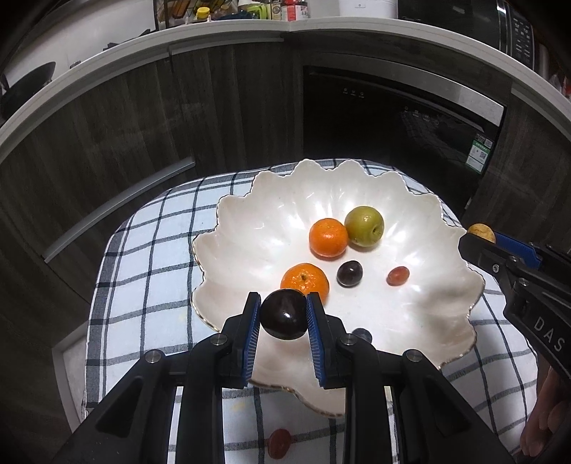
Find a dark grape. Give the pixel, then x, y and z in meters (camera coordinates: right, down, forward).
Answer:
(350,273), at (0.067, 0.030, 0.211)

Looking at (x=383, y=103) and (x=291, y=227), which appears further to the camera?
(x=383, y=103)

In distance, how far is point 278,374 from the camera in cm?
13.7

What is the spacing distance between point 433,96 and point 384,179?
31.5 cm

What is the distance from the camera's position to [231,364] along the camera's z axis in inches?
2.69

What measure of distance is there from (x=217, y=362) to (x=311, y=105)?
0.750 m

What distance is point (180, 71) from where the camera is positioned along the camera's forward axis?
0.378 m

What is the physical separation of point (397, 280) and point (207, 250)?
0.647 feet

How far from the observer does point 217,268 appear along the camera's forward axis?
199mm

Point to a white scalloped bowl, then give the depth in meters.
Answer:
[439,296], 0.184 meters

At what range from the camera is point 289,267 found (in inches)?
9.63

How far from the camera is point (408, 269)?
9.00 inches

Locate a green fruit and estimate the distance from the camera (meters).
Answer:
[364,226], 0.229 meters

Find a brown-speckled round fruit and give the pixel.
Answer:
(482,233)

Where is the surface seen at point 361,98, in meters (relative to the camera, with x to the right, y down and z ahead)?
(0.212, -0.389, 0.470)

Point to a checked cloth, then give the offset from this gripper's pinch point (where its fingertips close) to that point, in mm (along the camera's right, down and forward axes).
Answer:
(143, 257), offset (-194, -15, 130)

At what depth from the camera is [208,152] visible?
0.597 m

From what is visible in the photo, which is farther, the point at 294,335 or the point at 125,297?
the point at 125,297

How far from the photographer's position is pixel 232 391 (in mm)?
162

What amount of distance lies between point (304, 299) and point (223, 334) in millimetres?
49

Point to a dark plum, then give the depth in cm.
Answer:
(284, 314), 10.4 cm

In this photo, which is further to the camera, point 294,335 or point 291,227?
point 291,227

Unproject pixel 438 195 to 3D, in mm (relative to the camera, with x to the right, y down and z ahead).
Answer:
(403, -124, 453)
